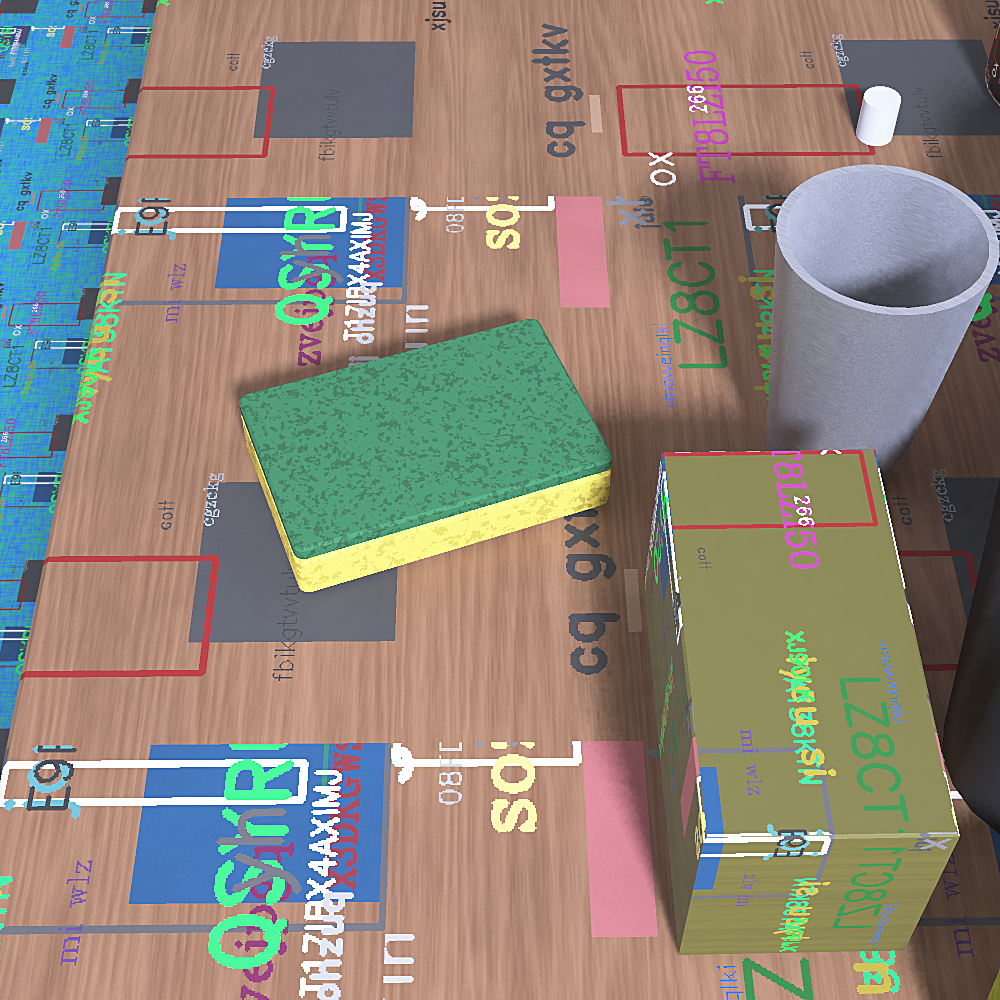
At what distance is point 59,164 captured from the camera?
1.791 metres

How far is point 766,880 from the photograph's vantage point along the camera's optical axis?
416mm

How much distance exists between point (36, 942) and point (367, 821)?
3.85 inches

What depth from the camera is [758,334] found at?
603 mm

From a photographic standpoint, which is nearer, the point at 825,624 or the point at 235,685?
the point at 825,624

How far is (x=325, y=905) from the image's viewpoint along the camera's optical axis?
0.461 m

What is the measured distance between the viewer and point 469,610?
0.525 m

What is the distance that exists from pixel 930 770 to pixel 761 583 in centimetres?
6.8

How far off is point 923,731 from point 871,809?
28 mm

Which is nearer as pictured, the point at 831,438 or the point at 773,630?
the point at 773,630

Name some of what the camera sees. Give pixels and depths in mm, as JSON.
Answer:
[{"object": "sponge", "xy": [423, 453], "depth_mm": 534}, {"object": "cup", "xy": [858, 347], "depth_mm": 486}]

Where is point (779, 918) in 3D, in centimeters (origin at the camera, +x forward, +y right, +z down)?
(43.4, 7.5, 11.2)

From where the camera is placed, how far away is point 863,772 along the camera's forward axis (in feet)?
1.343

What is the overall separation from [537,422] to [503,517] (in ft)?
0.113

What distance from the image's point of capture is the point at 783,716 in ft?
1.376

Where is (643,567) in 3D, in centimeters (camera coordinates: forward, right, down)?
(53.6, 4.7, 2.2)

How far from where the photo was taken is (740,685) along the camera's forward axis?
42.5 cm
